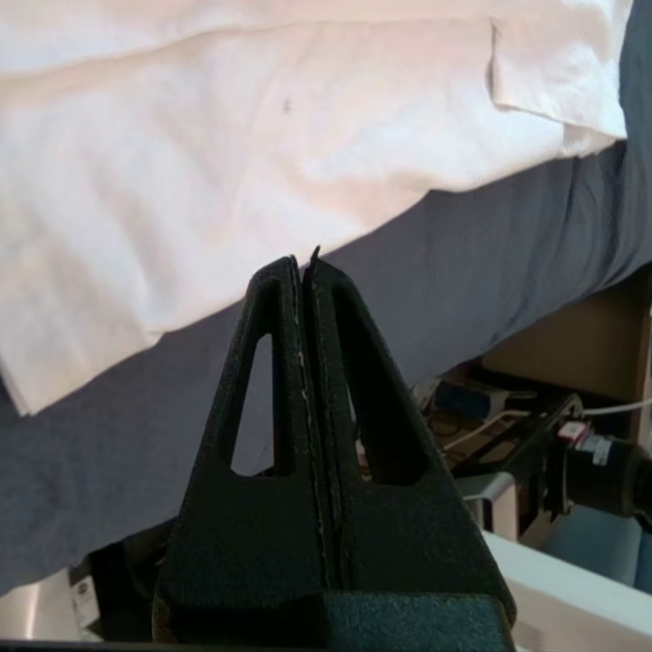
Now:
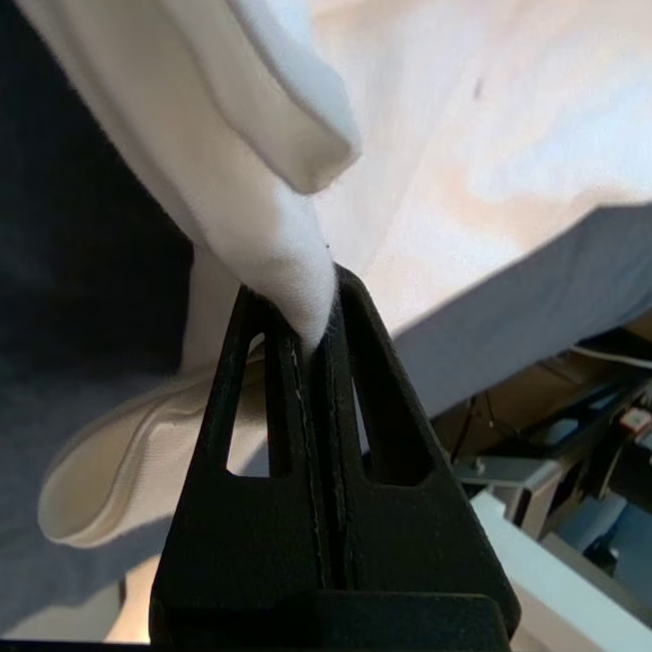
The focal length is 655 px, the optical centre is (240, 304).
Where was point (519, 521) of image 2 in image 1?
[490, 528]
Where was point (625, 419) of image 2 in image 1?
[562, 432]
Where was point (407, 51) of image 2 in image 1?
[225, 75]
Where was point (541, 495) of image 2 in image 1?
[502, 505]
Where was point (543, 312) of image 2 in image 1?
[420, 298]
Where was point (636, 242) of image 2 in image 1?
[482, 240]
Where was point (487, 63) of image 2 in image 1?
[288, 87]
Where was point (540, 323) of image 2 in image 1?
[421, 308]
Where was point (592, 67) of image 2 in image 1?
[373, 93]
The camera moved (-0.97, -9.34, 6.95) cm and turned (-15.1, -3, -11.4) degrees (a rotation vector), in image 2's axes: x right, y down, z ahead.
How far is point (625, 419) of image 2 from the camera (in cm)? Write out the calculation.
Match in image 1: (562, 432)
Lens distortion: small
Without the rotation = (562, 432) rotated by (15.1, 3, 11.4) degrees = (581, 324)
Disparity in y = 324 - 419 = -95 px
Pixels from centre = 324 - 304 = 20 px
Depth = (focal length * move down - pixels from centre * move ahead) / disparity = (655 * (-9.34) - 20 * 6.95) / (-95) = (-6117.7 - 139) / (-95) = -6256.7 / (-95) = 65.9 cm
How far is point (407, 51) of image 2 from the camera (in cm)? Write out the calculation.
Match in image 1: (225, 75)
Lens distortion: small
Without the rotation = (225, 75) rotated by (15.1, 3, 11.4) degrees = (331, -138)
Disparity in y = -138 - 51 = -189 px
Pixels from centre = -138 - 304 = -442 px
Depth = (focal length * move down - pixels from centre * move ahead) / disparity = (655 * (-9.34) - (-442) * 6.95) / (-189) = (-6117.7 - (-3071.9)) / (-189) = -3045.8 / (-189) = 16.1 cm
